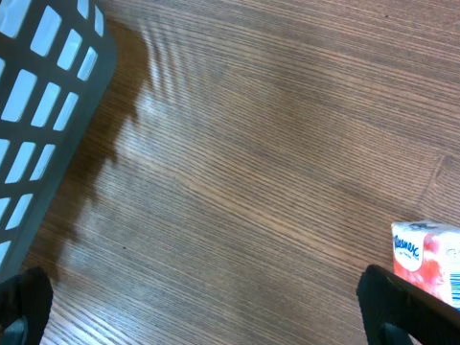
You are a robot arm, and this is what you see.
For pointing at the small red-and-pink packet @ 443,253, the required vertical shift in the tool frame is down.
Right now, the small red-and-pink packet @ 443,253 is 14.3 cm from the gripper tips.
